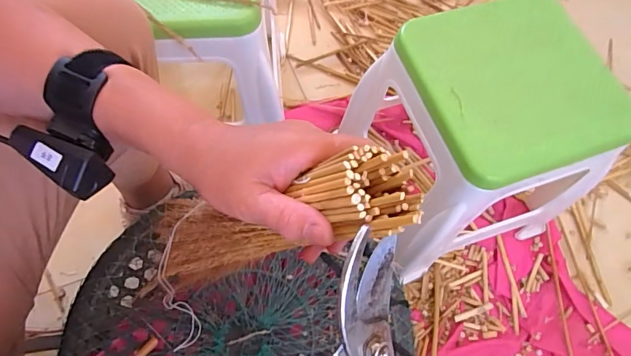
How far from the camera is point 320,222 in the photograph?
0.22m

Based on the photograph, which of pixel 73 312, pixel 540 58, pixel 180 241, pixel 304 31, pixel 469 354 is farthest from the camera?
pixel 304 31

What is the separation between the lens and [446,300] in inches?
27.96

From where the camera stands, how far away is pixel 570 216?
78.9 centimetres

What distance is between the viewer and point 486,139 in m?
0.48

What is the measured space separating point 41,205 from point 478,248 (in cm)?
65.5

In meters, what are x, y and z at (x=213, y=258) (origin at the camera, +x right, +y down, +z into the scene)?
(-0.079, 0.062, 0.328)

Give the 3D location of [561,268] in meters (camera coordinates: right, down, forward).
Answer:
(0.434, 0.160, 0.746)

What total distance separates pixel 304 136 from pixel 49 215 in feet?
1.00

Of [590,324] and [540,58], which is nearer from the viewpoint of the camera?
[540,58]

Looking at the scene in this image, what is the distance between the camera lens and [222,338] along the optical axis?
0.46 meters

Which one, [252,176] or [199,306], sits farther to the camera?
[199,306]

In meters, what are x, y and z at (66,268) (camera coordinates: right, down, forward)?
(-0.417, 0.152, 0.710)

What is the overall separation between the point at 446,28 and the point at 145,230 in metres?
0.44

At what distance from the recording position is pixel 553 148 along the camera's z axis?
474 millimetres

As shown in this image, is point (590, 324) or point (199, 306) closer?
point (199, 306)

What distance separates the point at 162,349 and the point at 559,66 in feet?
1.85

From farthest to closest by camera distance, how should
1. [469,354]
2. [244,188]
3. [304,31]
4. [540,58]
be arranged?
[304,31]
[469,354]
[540,58]
[244,188]

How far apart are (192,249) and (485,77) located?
39.6cm

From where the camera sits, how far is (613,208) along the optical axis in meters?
0.81

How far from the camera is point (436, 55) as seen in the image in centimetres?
51.8

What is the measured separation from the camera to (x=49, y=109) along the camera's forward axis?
29.7 centimetres

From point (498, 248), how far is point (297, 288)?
42.5 cm
